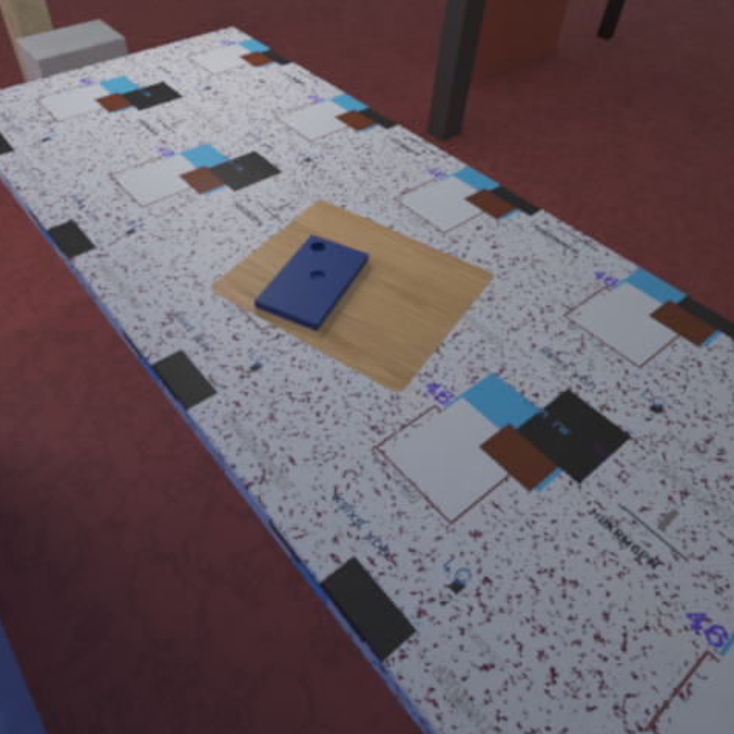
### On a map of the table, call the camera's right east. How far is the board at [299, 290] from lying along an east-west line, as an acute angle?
65 deg.

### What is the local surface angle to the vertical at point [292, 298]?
90 deg.

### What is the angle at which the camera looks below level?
50 deg.

